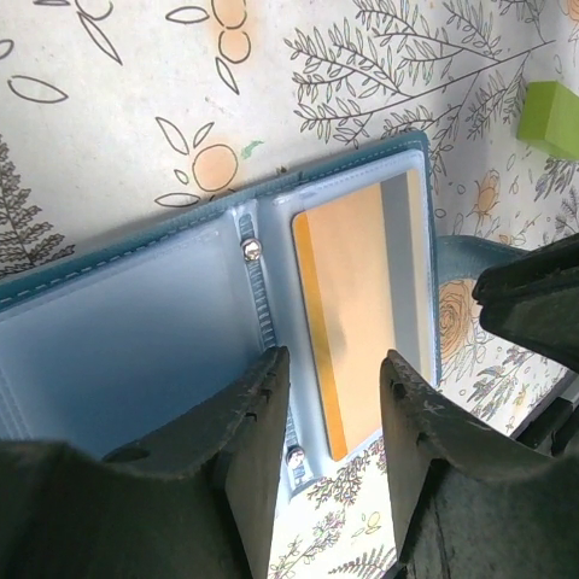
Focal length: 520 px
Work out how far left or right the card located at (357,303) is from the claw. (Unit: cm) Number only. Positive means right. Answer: 0.8
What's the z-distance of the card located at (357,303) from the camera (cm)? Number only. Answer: 16.1
